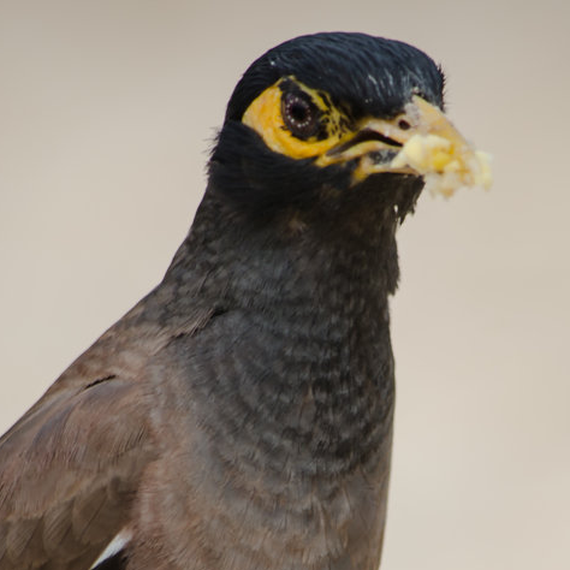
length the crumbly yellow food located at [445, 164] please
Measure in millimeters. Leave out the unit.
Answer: 17
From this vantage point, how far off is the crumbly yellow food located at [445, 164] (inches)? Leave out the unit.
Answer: 16
